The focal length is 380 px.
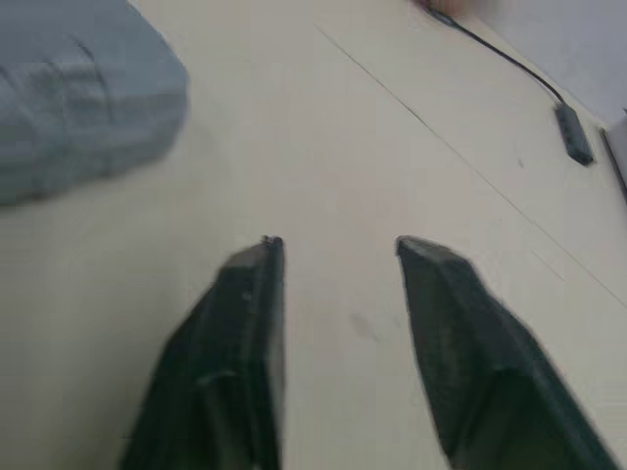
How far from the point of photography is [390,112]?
31.9 cm

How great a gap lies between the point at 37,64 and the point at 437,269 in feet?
0.417

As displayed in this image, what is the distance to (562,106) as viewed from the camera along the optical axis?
521 mm

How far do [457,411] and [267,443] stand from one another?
0.032m

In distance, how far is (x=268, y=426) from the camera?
61 mm

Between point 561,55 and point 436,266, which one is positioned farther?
point 561,55

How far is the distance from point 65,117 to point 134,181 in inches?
1.69

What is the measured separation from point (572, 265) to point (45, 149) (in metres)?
0.325

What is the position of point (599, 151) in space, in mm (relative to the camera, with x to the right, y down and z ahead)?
(370, -112, 507)

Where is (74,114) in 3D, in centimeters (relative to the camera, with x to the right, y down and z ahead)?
(-7.8, -4.0, 12.4)

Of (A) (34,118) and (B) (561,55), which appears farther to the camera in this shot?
(B) (561,55)

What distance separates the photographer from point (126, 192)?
0.157 meters

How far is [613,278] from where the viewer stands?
30.0cm

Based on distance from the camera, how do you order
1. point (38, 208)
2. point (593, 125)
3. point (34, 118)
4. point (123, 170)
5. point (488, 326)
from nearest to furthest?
1. point (488, 326)
2. point (34, 118)
3. point (38, 208)
4. point (123, 170)
5. point (593, 125)

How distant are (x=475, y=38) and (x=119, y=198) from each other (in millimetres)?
593

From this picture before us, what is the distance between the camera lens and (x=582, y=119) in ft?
1.855

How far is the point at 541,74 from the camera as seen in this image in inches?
23.99

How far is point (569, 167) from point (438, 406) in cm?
44.9

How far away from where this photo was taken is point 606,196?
1.362ft

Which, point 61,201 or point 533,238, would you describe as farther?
point 533,238

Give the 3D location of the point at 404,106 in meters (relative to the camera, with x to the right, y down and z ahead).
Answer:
(0.076, -0.114, 0.339)

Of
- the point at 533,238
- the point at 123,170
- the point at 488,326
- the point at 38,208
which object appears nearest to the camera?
the point at 488,326

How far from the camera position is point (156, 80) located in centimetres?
14.6
